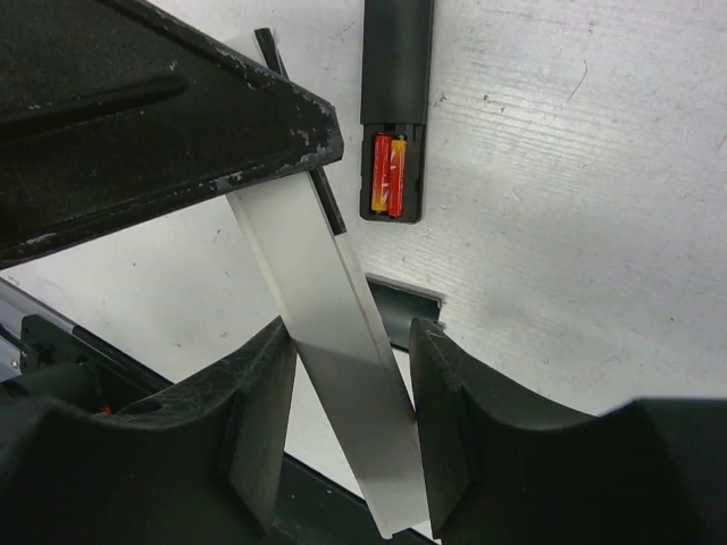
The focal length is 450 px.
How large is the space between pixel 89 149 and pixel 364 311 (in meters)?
0.07

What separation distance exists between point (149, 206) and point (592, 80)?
0.22m

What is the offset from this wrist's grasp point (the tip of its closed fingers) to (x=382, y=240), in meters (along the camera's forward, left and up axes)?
(0.127, -0.016, 0.038)

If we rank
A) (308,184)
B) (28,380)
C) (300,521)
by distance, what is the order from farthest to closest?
(28,380) → (300,521) → (308,184)

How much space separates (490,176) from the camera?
0.24 metres

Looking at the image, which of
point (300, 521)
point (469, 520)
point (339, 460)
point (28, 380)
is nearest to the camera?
point (469, 520)

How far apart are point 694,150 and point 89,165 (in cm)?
24.1

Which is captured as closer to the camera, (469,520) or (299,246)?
(469,520)

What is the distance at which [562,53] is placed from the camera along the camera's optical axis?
0.723 ft

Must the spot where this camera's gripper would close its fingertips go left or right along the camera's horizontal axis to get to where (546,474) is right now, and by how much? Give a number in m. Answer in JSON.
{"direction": "right", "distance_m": 0.024}

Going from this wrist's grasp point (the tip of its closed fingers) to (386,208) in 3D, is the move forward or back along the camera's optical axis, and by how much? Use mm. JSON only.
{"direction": "forward", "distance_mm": 112}

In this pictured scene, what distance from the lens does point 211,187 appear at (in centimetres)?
9.5

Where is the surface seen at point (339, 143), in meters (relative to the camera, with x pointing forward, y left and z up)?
(0.104, 0.005, 0.030)

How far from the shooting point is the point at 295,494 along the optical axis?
33.7 centimetres

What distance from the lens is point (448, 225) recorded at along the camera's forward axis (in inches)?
10.16

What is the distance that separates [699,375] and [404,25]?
23.3 centimetres

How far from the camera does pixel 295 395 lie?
1.060 feet

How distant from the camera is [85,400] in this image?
385 millimetres

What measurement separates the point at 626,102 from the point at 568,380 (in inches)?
5.71

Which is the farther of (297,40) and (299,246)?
(297,40)

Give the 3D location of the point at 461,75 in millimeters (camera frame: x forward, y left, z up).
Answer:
(242, -55, 106)

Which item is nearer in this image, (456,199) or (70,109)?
(70,109)

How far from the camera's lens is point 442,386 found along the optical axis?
3.58 inches

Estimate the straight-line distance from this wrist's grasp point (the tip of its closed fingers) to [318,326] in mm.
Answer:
28

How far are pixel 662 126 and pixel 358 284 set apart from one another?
18.2 centimetres

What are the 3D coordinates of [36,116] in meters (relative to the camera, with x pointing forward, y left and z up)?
(0.079, 0.058, 0.028)

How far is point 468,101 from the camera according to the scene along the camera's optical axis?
0.24m
